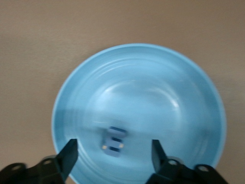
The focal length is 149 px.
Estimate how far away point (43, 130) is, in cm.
20.5
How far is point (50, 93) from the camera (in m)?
0.198
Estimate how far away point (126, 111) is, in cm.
19.1
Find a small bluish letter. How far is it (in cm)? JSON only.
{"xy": [114, 141], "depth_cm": 19.4}
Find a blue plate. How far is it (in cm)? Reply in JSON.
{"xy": [153, 92], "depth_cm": 18.6}
